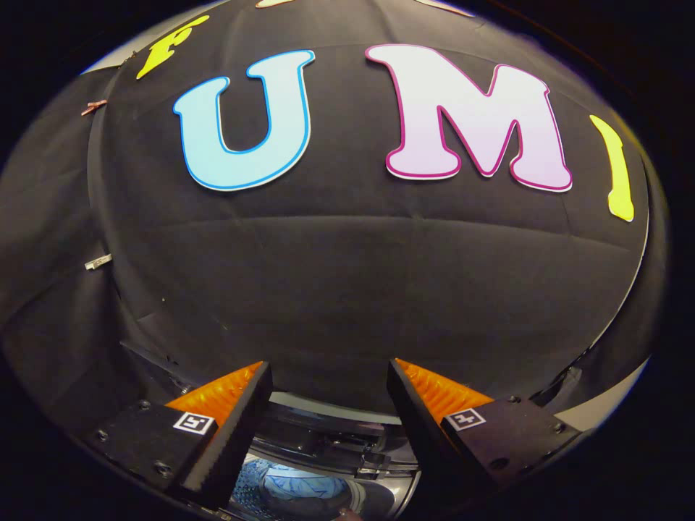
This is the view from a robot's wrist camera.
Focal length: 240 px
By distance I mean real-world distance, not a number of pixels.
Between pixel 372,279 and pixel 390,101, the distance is 349 millimetres.
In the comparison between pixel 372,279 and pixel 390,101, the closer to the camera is pixel 390,101.
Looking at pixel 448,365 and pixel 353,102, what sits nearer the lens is pixel 353,102.
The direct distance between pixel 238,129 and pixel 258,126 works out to 44 millimetres.
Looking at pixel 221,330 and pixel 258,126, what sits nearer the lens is pixel 258,126.
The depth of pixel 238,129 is 332 millimetres.
